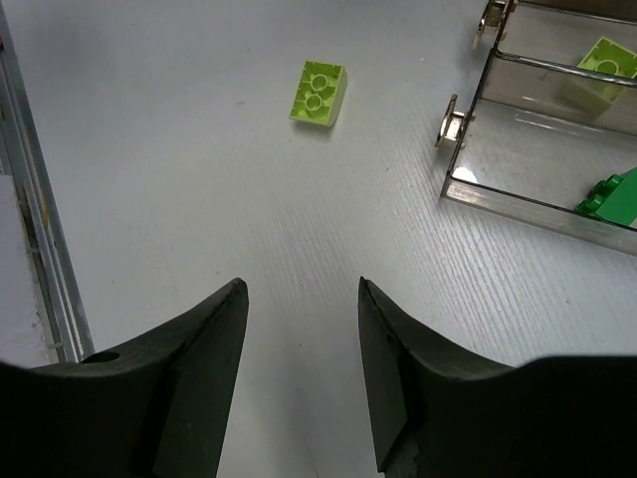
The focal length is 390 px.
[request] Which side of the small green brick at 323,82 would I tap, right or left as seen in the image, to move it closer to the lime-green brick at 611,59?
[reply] left
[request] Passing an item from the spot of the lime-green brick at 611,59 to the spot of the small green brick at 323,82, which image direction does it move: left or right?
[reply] left
